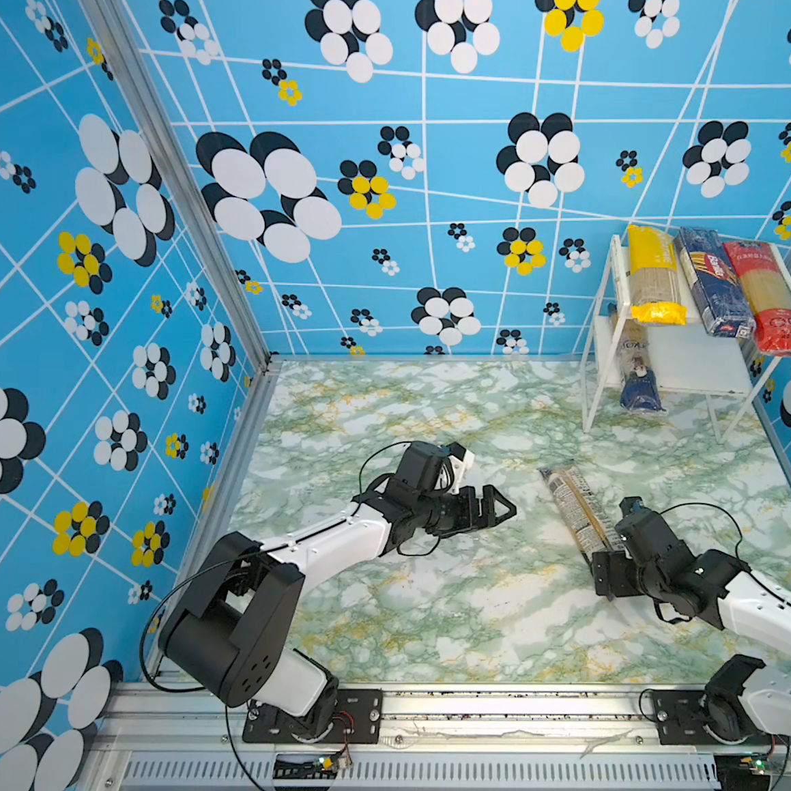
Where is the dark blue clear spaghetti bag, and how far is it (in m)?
(641, 389), 0.900 m
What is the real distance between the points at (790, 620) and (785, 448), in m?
0.70
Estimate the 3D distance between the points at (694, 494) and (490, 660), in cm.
50.7
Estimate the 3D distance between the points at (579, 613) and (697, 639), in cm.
19.1
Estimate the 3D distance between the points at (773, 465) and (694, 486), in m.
0.19
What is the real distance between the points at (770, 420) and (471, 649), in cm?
85.5
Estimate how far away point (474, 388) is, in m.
1.17
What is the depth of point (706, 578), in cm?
60.1
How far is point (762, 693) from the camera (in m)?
0.61
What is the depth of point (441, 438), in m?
1.08
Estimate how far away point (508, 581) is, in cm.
88.6
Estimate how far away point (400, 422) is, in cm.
110.6
